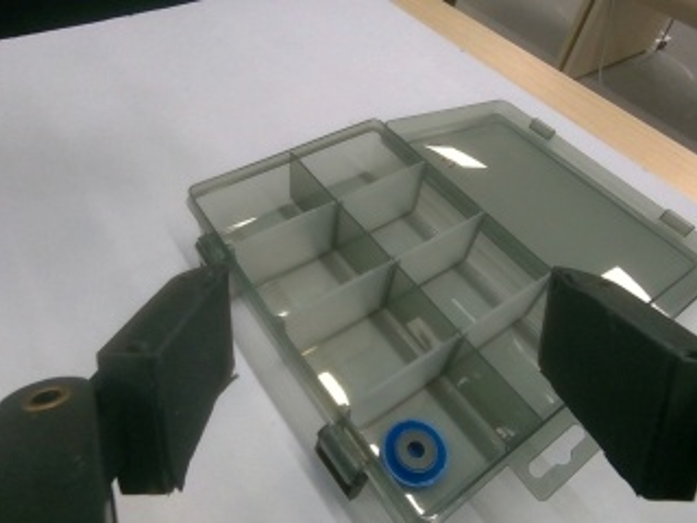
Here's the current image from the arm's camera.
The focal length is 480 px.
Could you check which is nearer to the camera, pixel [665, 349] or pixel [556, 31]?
Pixel [665, 349].
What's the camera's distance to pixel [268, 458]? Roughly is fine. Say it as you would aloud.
Two hundred nine millimetres.
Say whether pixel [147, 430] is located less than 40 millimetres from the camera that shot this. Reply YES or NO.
NO.
